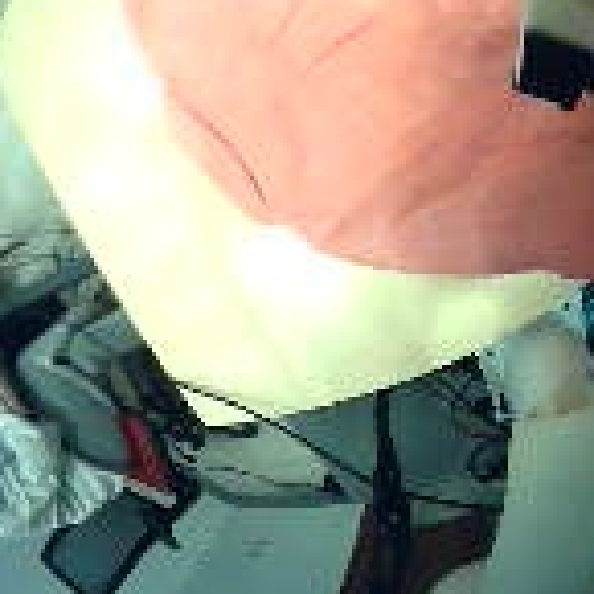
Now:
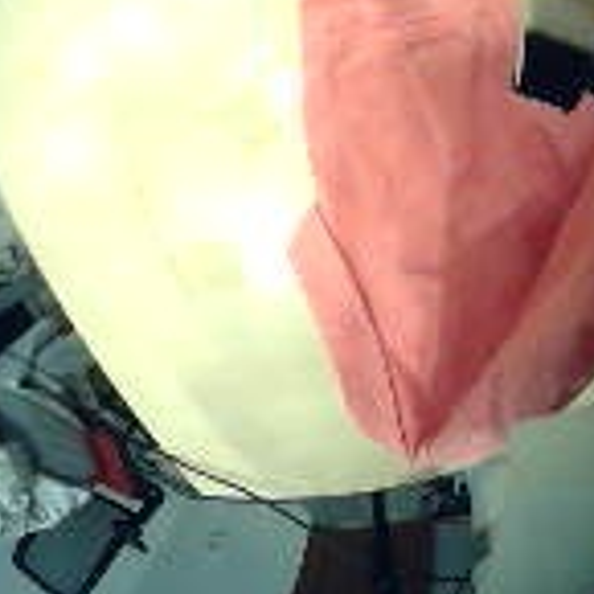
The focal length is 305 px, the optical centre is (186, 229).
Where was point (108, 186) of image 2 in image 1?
[100, 101]
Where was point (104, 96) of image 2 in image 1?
[93, 39]
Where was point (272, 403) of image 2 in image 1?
[245, 269]
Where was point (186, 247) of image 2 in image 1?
[154, 128]
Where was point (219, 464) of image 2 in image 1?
[215, 374]
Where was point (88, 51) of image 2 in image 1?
[82, 14]
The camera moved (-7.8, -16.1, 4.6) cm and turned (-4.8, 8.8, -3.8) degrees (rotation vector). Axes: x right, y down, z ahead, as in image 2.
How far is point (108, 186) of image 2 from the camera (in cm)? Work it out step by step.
Same point in image 1: (100, 101)
Lens distortion: too large to triangulate
Depth by eye: about 28.4 cm
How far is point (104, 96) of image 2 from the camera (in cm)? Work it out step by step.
Same point in image 1: (93, 39)
Lens distortion: too large to triangulate
Depth by eye: about 25.6 cm
